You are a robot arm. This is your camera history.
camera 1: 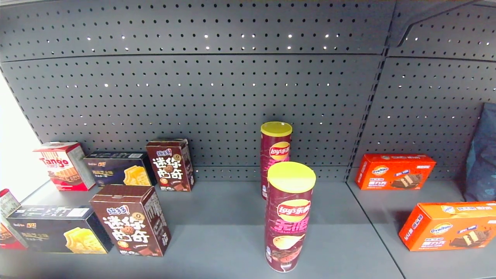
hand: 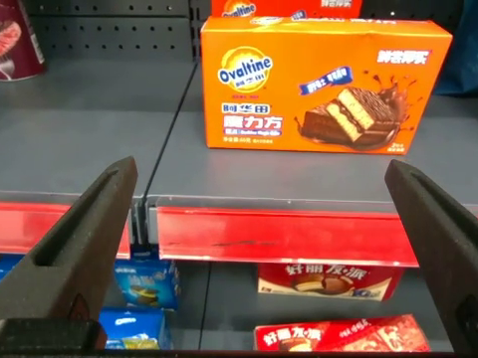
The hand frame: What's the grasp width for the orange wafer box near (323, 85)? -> 10.8 cm.
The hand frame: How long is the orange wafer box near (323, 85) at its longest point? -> 18.1 cm.
